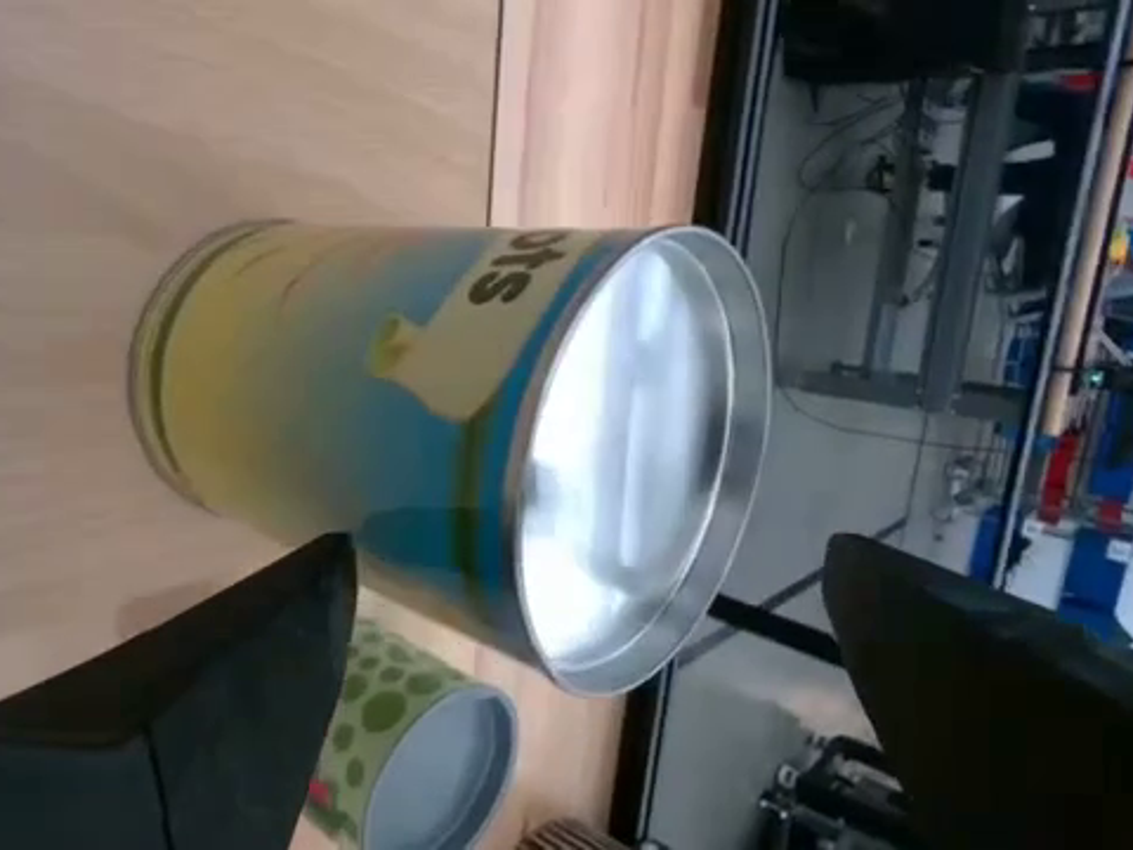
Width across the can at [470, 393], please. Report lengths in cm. 6.1 cm
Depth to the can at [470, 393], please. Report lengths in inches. 4.0 in
